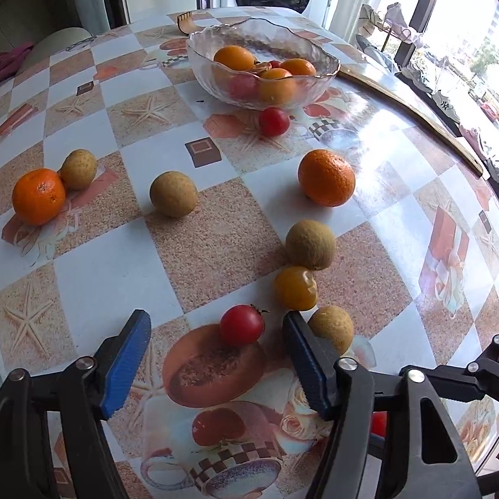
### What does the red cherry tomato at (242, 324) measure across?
~2.2 cm

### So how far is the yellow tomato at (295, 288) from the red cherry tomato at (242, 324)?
~3.0 cm

